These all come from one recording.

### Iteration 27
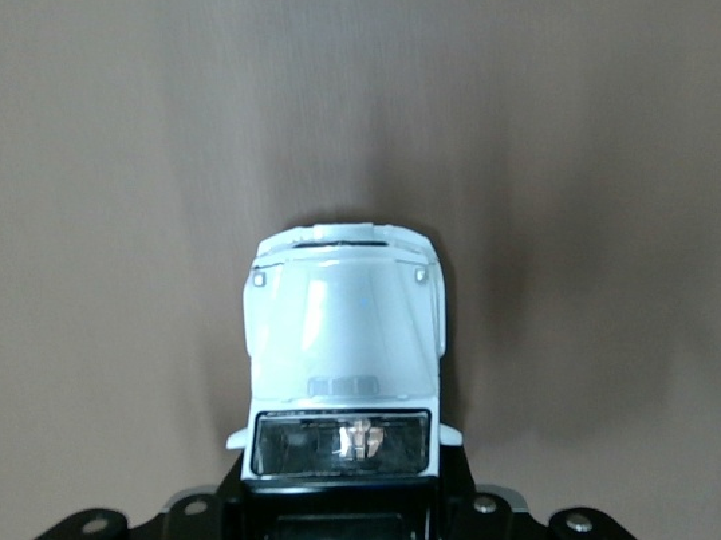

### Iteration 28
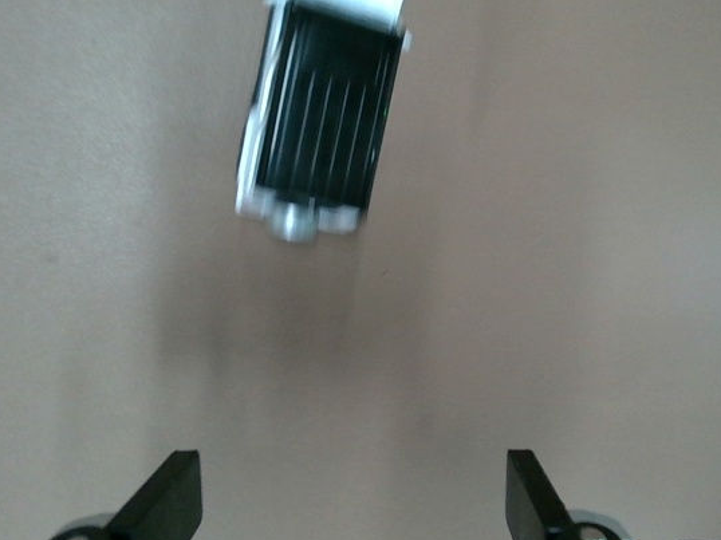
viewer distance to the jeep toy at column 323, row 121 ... 6.7 inches.
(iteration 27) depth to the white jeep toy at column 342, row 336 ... 4.9 inches.
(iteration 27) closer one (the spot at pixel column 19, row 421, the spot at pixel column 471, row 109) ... The spot at pixel column 471, row 109.
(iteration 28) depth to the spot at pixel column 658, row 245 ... 11.5 inches.
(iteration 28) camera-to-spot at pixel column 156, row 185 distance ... 8.6 inches.
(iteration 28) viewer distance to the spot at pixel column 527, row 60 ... 9.9 inches.
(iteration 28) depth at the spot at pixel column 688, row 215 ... 11.5 inches.
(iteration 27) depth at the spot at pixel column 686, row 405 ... 5.9 inches.
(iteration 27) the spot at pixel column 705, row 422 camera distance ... 6.0 inches.
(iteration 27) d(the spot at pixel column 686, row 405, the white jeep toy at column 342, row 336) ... 4.3 inches.
